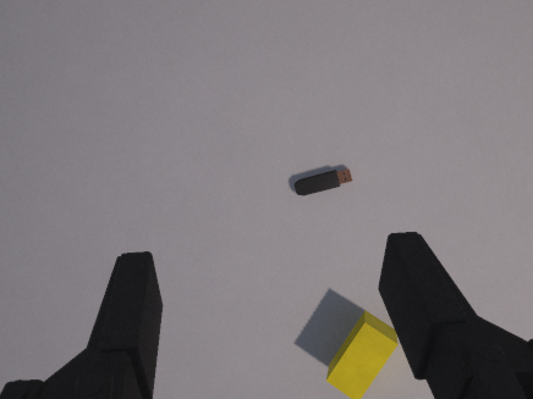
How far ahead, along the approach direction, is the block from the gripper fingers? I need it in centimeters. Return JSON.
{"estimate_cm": 13.2}
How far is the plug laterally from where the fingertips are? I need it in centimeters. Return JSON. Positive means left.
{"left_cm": -8.1}
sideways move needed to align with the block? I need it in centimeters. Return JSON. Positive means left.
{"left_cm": -10.4}
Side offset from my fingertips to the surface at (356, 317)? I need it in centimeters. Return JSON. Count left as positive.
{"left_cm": -10.9}
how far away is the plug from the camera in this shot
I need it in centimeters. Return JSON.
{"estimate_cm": 41.1}
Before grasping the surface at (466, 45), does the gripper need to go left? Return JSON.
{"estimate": false}
